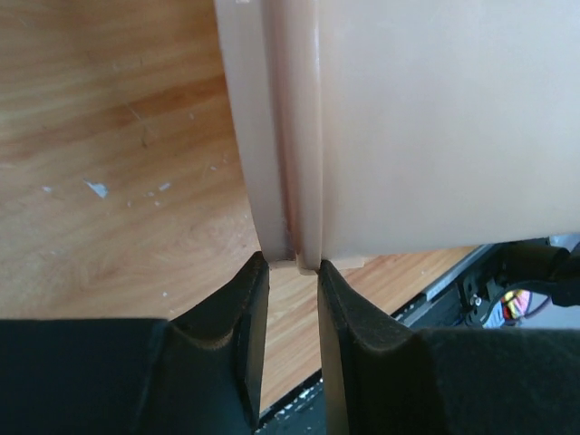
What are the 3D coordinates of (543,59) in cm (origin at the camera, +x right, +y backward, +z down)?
(8.2, -11.6, -5.3)

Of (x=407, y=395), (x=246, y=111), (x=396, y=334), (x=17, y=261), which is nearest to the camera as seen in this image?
(x=407, y=395)

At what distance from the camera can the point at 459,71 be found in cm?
11.6

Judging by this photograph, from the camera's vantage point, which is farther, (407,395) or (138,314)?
(138,314)

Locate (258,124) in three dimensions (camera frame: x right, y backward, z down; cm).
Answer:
(-1.2, -11.7, -3.2)

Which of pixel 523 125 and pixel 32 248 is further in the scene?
pixel 32 248

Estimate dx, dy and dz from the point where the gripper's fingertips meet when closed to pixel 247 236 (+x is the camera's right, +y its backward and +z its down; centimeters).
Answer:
(-3.8, -14.0, -0.6)

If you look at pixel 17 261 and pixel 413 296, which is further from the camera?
pixel 413 296

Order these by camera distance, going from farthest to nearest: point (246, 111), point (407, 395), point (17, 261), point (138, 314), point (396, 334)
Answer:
point (138, 314) → point (17, 261) → point (246, 111) → point (396, 334) → point (407, 395)

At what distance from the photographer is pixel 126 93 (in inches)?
9.27

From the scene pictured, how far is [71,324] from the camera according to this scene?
0.111 feet

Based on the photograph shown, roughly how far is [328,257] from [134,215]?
160 millimetres

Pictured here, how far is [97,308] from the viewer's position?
23.9 cm

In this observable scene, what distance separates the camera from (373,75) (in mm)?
113

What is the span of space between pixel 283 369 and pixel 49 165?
0.24 m

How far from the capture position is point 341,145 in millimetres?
124

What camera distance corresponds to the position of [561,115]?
0.13 m

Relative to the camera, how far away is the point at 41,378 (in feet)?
0.10

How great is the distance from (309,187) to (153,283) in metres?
0.18

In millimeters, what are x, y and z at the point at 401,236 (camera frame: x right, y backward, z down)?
(45, -150, 7)

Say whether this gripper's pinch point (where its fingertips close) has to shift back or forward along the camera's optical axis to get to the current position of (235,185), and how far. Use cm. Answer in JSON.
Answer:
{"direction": "forward", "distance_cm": 13.0}

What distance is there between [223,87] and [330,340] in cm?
23.1

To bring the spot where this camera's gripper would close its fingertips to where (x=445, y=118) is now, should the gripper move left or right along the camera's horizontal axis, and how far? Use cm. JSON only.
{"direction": "right", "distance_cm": 5.3}

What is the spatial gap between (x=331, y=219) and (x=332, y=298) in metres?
0.05

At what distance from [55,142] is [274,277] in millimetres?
185

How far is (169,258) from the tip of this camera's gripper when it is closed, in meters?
0.14

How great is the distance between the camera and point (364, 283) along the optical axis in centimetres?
35.7
